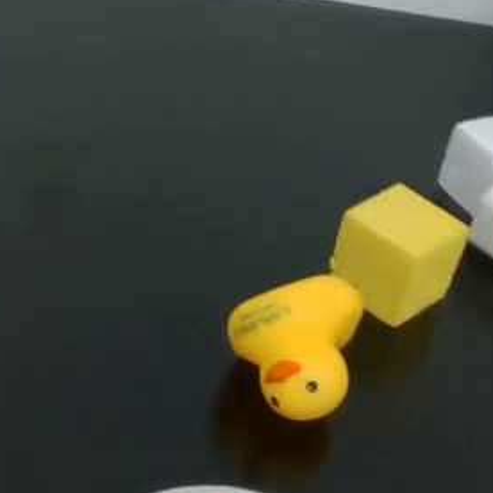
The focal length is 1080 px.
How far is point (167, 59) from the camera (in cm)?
56.5
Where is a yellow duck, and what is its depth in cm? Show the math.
Pixel: (292, 331)
Edges: (281, 286), (331, 410)
Size in pixels = sqrt((331 - 281)**2 + (410 - 286)**2) = 134 px
Physical size ~ 4.7 cm
Distance = focal length * physical size / size in pixels = 1080 * 4.7 / 134 = 37.9 cm
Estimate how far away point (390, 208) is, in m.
0.41
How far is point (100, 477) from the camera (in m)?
0.34
